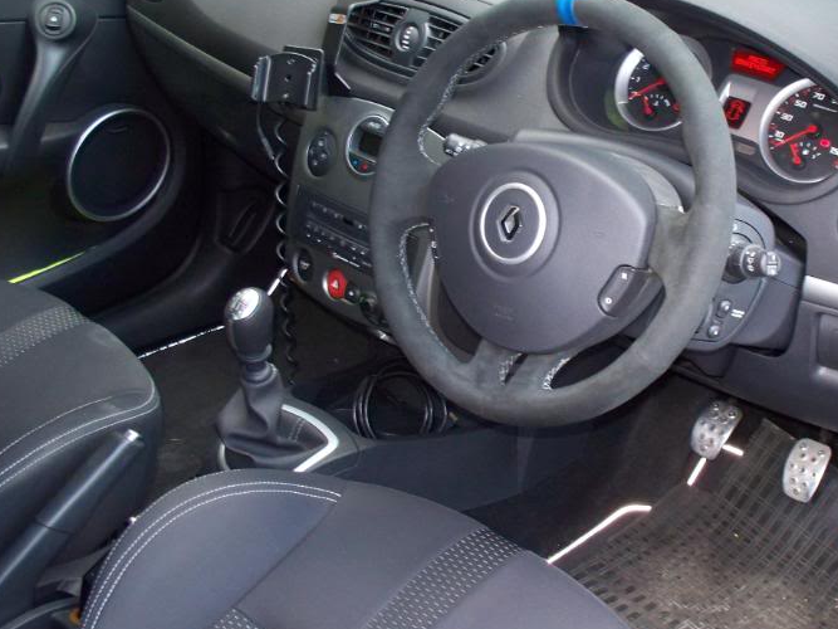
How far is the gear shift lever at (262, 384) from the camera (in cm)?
141.7
